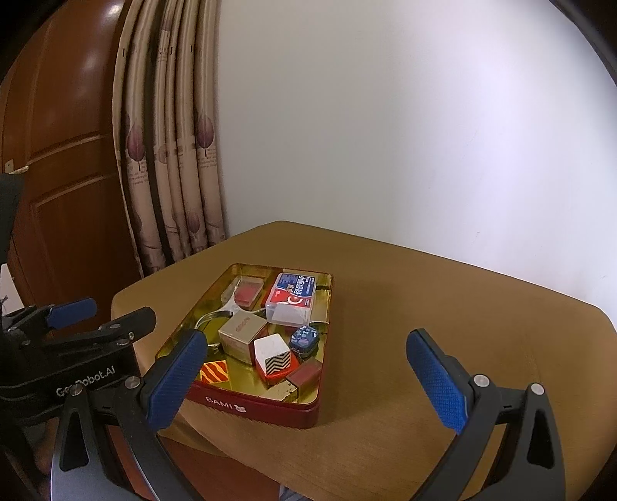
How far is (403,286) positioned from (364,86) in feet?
1.69

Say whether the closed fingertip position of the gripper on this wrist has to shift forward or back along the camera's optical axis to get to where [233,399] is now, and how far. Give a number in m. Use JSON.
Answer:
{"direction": "forward", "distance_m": 0.058}

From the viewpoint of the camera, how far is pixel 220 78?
70.7 cm

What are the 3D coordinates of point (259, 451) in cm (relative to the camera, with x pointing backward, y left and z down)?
(-17.4, 4.3, 18.5)

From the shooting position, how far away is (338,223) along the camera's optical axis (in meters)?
0.69

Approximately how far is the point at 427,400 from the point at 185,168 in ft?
3.16

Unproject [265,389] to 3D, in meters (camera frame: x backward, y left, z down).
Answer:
(-0.237, 0.042, 0.143)

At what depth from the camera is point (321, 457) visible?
0.562ft

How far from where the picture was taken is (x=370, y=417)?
0.21 metres

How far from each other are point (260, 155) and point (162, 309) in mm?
607

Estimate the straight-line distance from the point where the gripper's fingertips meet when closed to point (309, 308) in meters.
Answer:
0.17

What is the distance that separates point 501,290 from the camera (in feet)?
1.38

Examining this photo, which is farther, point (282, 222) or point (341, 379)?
point (282, 222)

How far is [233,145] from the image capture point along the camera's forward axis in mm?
799

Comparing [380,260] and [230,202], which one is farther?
[230,202]

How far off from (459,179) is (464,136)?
0.361 feet

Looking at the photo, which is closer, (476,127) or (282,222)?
(476,127)

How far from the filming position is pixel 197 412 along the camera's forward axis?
20.7 centimetres

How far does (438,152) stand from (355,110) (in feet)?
0.80

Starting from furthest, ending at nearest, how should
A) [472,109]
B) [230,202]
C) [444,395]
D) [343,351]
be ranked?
[230,202]
[472,109]
[343,351]
[444,395]

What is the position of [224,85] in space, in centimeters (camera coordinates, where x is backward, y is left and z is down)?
(-71.4, 31.3, -70.1)

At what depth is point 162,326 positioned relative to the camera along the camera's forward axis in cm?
32.1

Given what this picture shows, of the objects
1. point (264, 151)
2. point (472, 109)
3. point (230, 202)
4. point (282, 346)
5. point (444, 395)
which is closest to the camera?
point (444, 395)

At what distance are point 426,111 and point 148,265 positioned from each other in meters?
1.00

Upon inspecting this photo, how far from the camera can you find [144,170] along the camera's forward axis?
641mm

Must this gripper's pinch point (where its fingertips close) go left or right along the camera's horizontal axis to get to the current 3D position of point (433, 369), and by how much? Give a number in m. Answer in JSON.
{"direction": "right", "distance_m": 0.051}

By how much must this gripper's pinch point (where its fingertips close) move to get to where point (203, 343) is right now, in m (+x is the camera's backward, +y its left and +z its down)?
(0.028, 0.048, 0.002)
